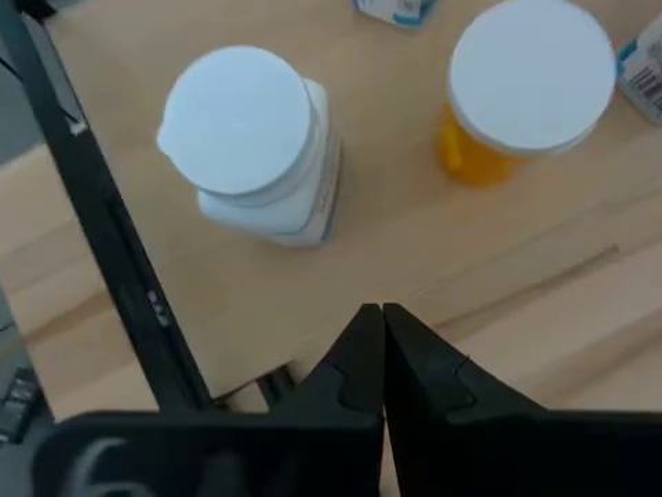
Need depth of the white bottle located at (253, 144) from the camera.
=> 115 mm.
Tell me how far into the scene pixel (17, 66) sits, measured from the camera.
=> 182 mm.
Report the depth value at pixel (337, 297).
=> 192 mm.
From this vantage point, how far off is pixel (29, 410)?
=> 1190 mm.
